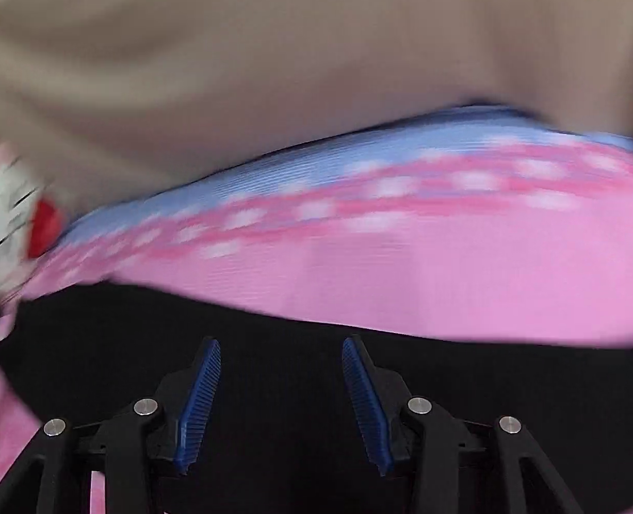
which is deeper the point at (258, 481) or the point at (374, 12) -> the point at (374, 12)
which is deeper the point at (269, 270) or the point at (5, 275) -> the point at (5, 275)
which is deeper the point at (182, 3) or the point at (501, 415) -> the point at (182, 3)
